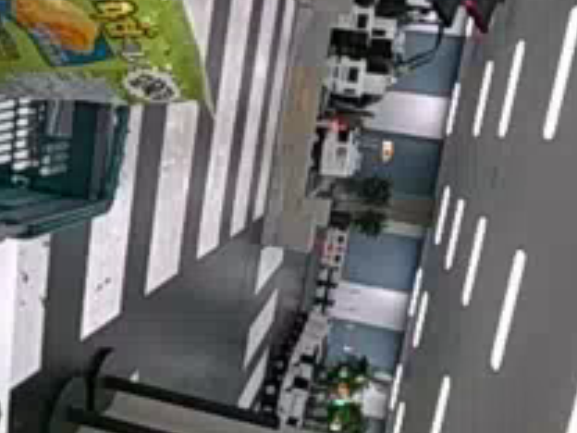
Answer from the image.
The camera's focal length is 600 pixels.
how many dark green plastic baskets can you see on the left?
just one
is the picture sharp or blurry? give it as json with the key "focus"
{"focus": "blurry"}
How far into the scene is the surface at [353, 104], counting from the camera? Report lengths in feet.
34.3 feet
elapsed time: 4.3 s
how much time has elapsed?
4.3 s
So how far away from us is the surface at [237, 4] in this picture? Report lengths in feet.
13.3 feet
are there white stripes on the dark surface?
yes, there are
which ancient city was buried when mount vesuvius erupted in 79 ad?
pompeii was buried by the eruption, along with nearby herculaneum.
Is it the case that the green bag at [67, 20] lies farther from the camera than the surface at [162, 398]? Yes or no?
No
